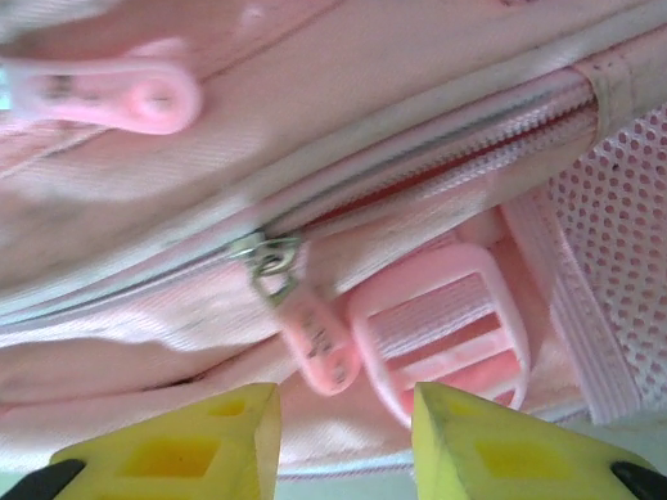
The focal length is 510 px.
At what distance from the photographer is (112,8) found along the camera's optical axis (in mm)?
86

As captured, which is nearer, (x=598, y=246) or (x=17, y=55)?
(x=17, y=55)

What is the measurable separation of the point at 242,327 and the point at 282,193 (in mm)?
36

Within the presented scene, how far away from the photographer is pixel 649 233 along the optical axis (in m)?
0.11

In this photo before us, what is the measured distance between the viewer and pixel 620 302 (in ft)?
0.37

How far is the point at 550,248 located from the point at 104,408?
0.12 metres

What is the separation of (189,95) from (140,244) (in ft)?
0.10

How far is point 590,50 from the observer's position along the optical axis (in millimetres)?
92

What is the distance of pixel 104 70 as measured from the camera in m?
0.09

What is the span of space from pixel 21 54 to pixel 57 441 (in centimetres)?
9.4

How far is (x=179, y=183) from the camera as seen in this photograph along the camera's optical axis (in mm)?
96

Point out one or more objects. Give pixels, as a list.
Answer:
- pink buckle [438,341]

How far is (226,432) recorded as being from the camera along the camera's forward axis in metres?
0.07

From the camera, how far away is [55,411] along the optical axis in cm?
12.9

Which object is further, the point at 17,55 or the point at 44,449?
the point at 44,449

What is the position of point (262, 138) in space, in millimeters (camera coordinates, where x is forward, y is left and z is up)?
(94, 13, 21)

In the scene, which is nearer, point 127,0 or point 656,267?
point 127,0

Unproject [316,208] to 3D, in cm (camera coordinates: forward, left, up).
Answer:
(9.7, 0.3, 0.8)
